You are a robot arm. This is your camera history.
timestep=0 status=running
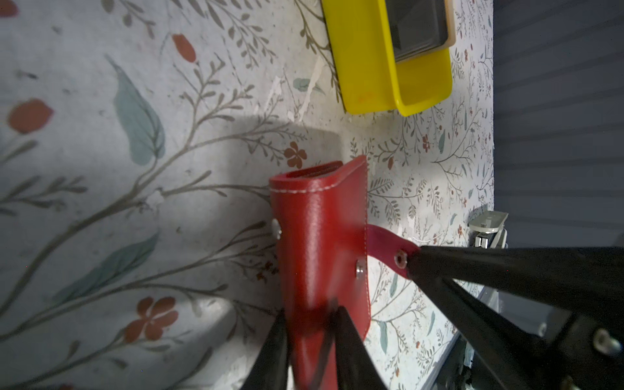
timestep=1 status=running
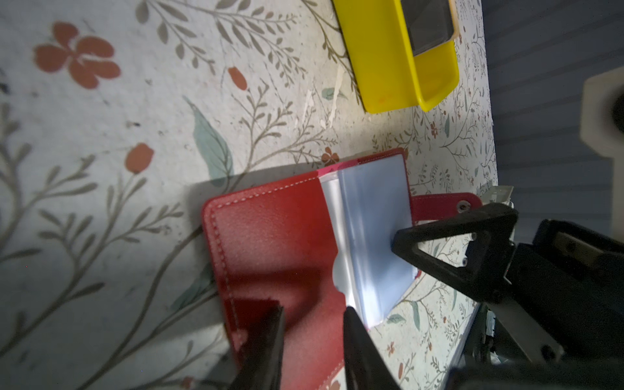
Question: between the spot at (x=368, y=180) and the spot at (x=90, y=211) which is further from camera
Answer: The spot at (x=368, y=180)

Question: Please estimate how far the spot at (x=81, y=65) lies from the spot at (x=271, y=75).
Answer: 7cm

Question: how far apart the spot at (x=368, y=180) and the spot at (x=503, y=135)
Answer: 58cm

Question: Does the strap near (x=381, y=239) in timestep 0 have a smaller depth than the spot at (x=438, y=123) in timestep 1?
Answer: Yes

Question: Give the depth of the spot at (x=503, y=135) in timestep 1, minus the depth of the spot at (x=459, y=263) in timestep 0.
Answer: 42cm

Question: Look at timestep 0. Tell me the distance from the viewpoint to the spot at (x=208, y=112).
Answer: 9cm

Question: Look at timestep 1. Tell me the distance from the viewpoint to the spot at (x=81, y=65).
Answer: 6cm

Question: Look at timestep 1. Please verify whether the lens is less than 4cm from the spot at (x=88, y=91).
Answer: No

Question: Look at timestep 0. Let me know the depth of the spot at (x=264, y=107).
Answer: 11cm

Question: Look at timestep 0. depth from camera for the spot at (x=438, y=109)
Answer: 26cm

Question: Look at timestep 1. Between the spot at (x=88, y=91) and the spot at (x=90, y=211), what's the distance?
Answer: 3cm

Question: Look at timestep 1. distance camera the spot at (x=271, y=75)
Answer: 11cm

